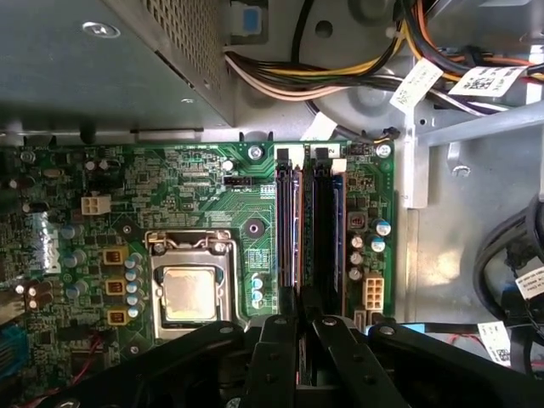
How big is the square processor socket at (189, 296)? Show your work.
Actual span ≈ 3.3 cm
Edges: (189, 267), (189, 321)
Apparent span = 321 - 267 = 54 px
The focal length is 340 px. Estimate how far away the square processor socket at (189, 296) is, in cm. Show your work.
Distance = focal length * actual span / apparent span = 340 * 3.3 / 54 = 20.8 cm
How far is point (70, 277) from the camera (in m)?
0.201
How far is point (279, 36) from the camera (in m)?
0.193
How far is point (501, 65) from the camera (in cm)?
18.2
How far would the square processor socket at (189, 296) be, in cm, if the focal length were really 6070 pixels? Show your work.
Distance = focal length * actual span / apparent span = 6070 * 3.3 / 54 = 370.9 cm
